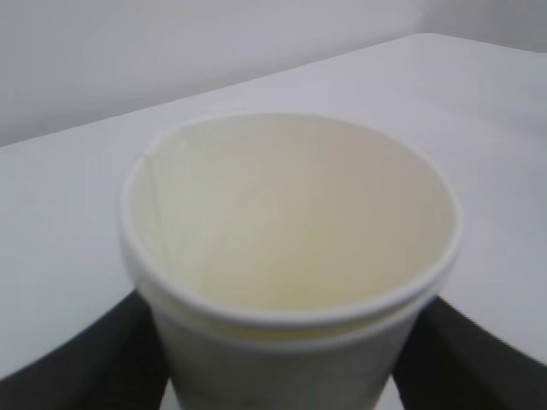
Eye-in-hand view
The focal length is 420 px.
**Question:** Which lies at a shorter distance from the camera: point (x=102, y=131) or the cup located at (x=291, y=222)?
**Answer:** the cup located at (x=291, y=222)

**Question:** Point (x=424, y=50) or point (x=135, y=24), which one's closer?
**Answer:** point (x=135, y=24)

**Question:** what is distance between point (x=424, y=50) and point (x=254, y=301)
**Answer:** 20.4 inches

**Question:** What distance separates point (x=481, y=140) from the camera?
**Answer:** 12.8 inches

